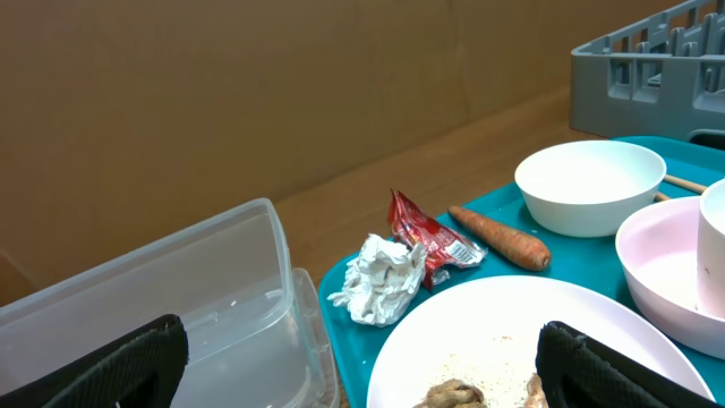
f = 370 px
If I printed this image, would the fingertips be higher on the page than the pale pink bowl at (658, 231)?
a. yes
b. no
b. no

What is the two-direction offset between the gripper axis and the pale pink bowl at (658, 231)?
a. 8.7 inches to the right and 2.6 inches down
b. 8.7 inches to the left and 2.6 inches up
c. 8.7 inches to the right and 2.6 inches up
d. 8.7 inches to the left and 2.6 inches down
a. 8.7 inches to the right and 2.6 inches down

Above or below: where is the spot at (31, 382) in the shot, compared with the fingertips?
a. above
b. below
b. below

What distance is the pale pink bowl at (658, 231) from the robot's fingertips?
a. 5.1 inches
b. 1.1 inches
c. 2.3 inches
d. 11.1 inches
d. 11.1 inches

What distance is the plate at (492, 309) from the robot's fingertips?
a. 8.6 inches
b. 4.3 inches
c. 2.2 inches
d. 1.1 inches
a. 8.6 inches

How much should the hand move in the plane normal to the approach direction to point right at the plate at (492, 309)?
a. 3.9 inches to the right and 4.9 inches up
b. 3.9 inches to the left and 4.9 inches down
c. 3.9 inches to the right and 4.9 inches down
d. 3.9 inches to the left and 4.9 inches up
c. 3.9 inches to the right and 4.9 inches down

